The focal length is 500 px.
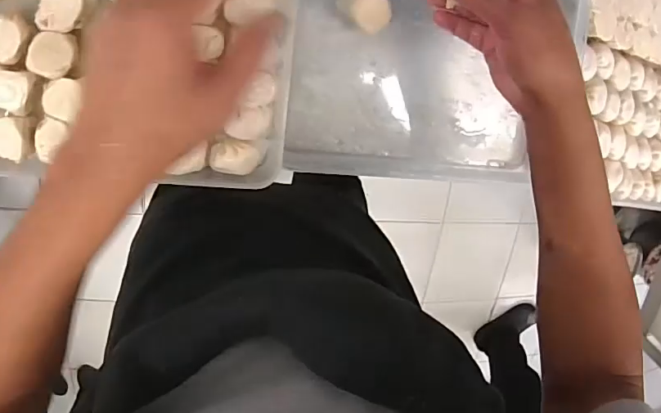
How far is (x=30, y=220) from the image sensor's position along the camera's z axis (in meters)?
0.248

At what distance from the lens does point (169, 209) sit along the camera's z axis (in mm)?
703

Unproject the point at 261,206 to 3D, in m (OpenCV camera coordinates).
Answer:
(-0.098, 0.001, 0.714)

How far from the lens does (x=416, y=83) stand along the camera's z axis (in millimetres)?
474

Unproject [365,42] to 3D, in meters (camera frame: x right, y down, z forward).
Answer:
(0.034, -0.148, 0.439)

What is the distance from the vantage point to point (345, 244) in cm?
67.9

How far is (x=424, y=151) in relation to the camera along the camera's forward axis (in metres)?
0.501

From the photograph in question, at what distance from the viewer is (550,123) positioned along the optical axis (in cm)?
34.7

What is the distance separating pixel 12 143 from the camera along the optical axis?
0.337m

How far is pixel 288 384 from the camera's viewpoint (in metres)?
0.256

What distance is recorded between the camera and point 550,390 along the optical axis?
0.371m
